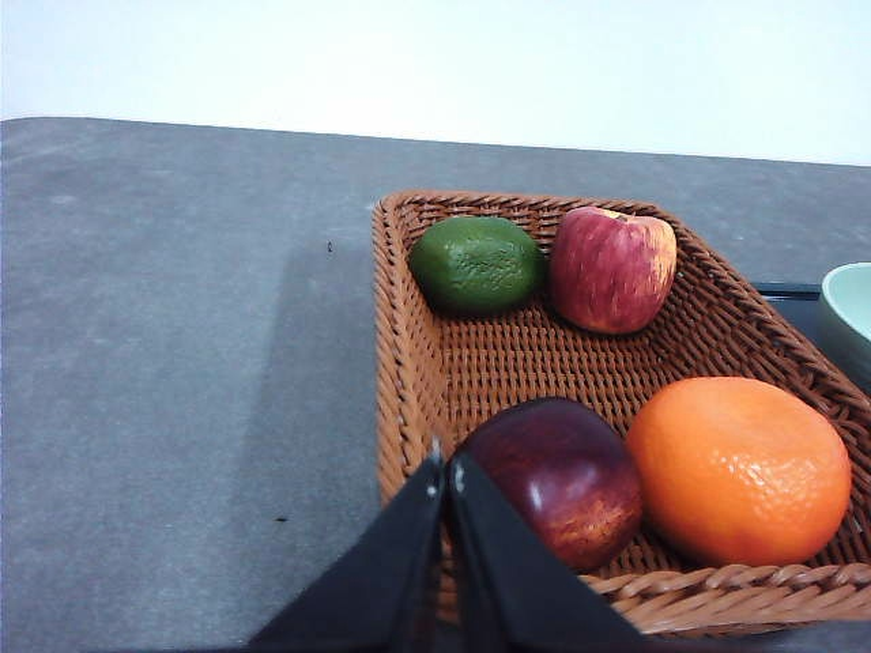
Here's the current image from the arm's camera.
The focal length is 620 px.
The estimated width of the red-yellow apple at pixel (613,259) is 0.07 meters.
